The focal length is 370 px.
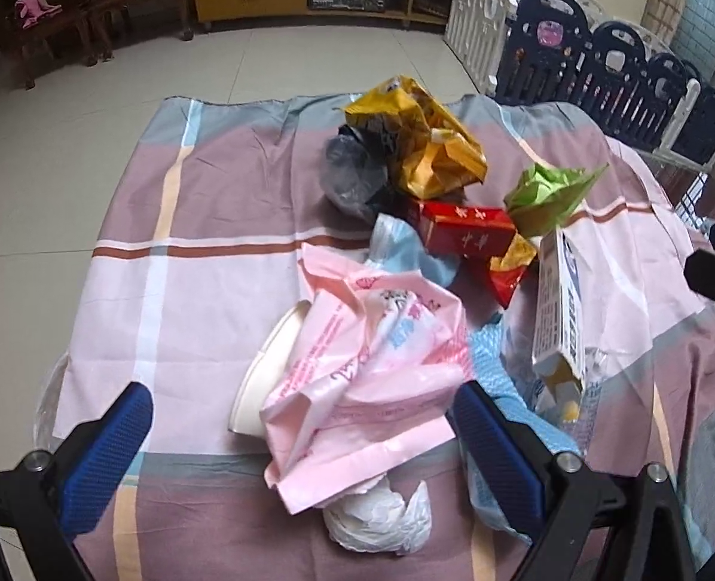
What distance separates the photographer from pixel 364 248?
0.890 ft

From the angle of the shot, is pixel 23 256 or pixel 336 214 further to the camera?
pixel 23 256

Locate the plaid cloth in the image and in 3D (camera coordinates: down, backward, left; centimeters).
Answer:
(221, 280), at (-0.7, -24.7, 9.5)

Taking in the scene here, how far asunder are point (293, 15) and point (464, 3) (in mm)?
1001

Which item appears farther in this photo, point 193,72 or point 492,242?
point 193,72

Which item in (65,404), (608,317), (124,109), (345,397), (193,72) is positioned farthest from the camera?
(193,72)

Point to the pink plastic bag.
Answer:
(364,369)

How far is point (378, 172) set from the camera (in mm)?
239

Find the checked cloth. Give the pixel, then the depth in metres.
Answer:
(209, 208), 0.280 metres

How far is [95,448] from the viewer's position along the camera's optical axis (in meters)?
0.065

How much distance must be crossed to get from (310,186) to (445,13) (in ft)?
7.024

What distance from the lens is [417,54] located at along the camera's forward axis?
1563mm

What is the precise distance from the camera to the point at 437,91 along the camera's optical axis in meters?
1.361

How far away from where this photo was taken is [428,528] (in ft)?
0.507

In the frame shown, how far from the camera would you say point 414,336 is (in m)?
0.154

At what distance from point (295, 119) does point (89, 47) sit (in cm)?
214.7

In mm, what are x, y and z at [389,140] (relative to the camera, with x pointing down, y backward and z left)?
(-101, -236, -24)

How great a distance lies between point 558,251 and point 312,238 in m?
0.182

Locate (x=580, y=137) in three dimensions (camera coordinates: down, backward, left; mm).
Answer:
(-194, -390, -304)

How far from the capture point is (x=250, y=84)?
49.74 inches
